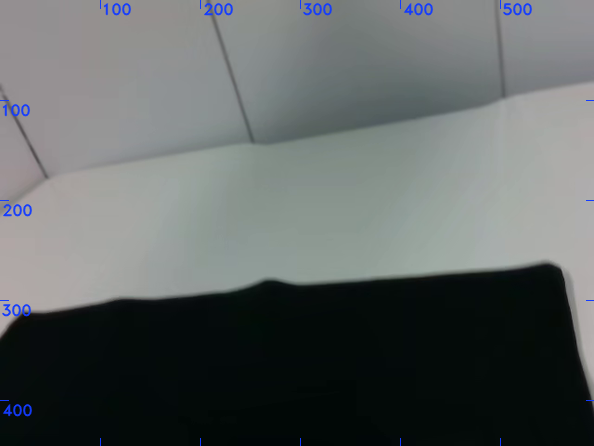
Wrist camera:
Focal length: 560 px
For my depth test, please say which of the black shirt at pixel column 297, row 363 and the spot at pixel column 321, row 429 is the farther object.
black shirt at pixel column 297, row 363
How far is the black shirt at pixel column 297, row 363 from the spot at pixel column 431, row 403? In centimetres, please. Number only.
10.8
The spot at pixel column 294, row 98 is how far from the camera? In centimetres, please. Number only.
84.6
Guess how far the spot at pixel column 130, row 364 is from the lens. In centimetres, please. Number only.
47.6
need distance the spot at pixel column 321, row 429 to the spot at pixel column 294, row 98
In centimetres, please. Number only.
58.1
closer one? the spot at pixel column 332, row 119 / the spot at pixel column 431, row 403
spot at pixel column 431, row 403
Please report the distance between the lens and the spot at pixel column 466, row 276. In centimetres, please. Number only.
46.0
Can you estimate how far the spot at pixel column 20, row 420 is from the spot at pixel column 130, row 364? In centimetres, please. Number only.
9.2
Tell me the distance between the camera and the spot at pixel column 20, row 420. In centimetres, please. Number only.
45.0
